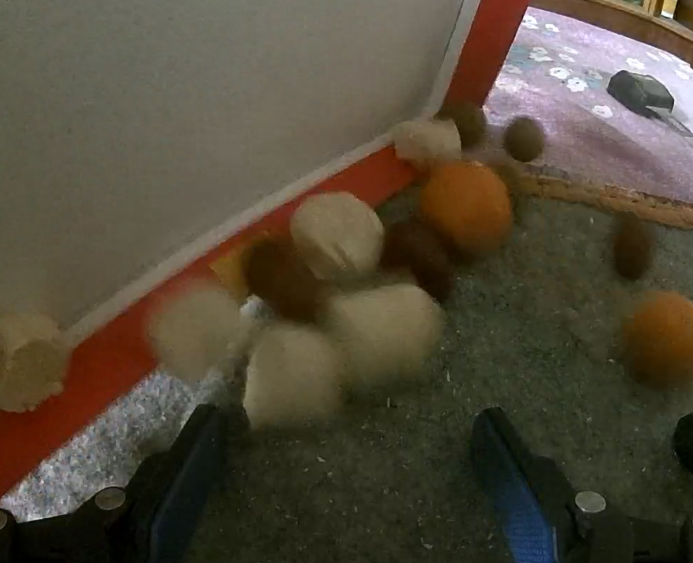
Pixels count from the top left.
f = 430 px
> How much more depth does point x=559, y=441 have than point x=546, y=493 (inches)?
1.6 inches
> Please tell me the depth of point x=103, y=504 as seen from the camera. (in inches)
2.6 inches
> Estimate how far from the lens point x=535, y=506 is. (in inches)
2.7 inches
